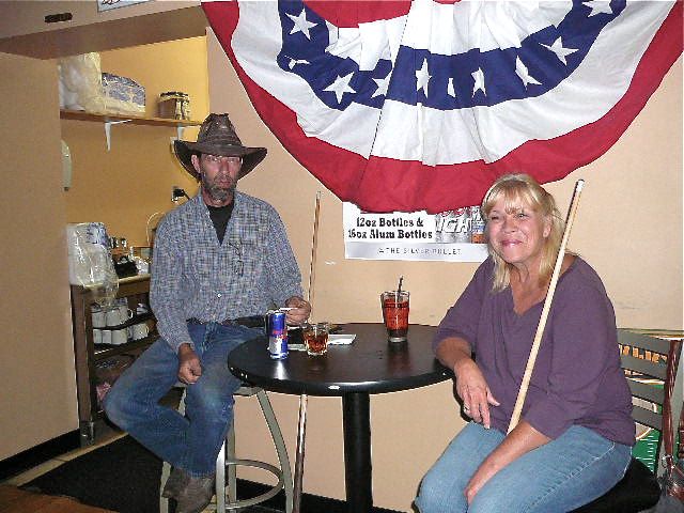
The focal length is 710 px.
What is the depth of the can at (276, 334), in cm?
208.5
